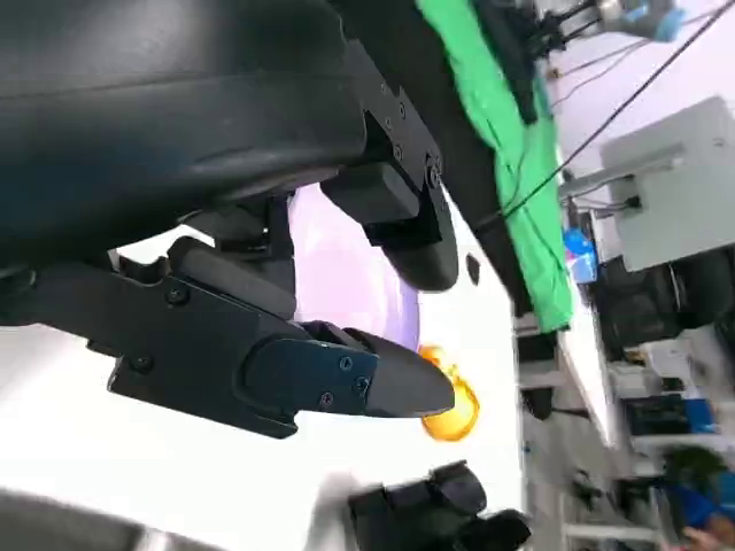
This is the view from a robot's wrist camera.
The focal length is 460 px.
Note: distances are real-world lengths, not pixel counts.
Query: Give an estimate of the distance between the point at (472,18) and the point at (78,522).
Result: 83 centimetres
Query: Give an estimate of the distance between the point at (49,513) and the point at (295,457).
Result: 15 centimetres
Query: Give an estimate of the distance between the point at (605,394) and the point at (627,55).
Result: 118 centimetres
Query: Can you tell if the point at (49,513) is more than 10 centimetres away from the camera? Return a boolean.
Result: True
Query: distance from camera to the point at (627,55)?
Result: 158 centimetres
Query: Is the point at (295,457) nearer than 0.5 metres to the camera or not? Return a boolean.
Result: True
